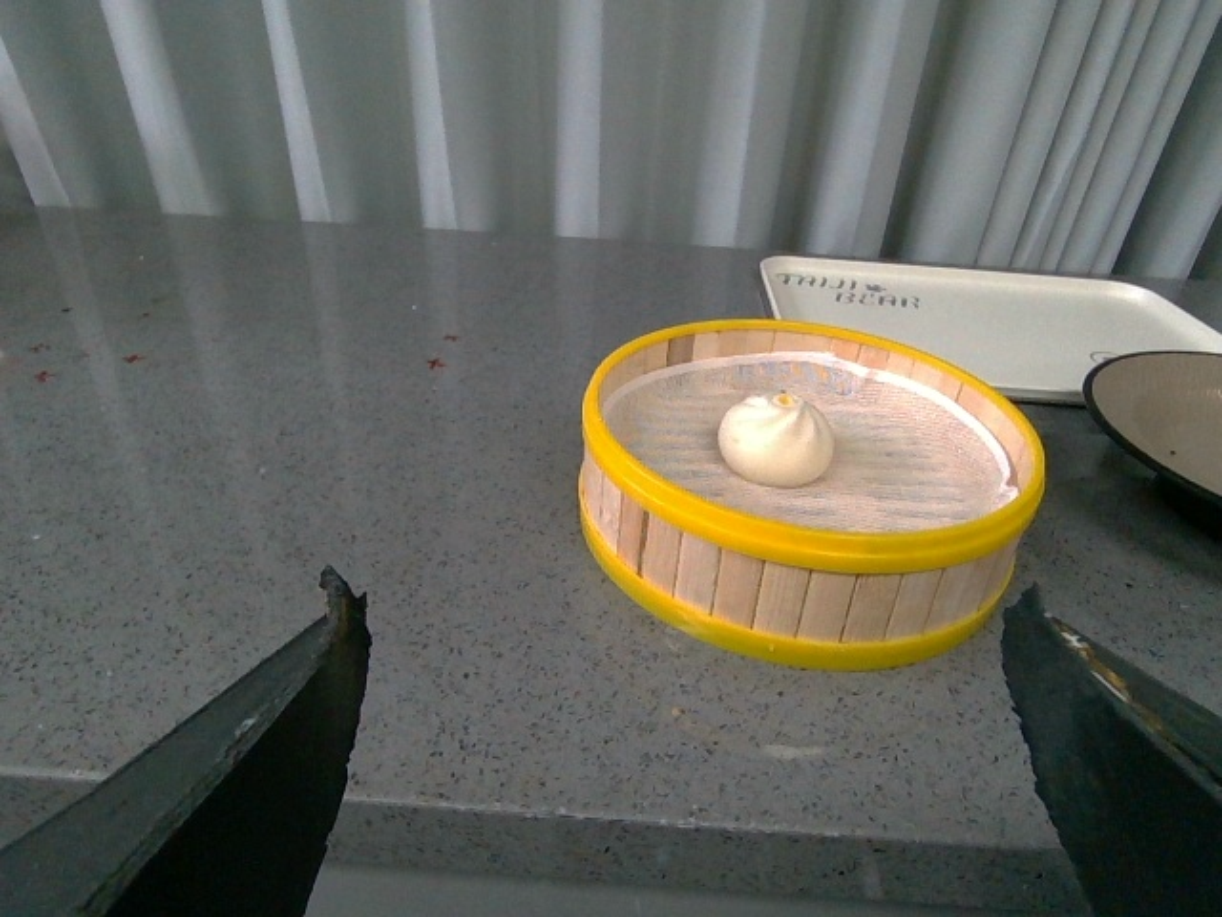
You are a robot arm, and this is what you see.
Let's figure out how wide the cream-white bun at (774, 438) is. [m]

0.055 meters

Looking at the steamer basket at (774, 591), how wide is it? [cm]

18.9 centimeters

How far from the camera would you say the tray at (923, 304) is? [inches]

27.8 inches

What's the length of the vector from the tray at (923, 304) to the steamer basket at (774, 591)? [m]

0.508 meters

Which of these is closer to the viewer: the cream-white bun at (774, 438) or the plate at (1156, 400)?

The cream-white bun

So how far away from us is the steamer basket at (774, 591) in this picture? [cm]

29.7 centimeters

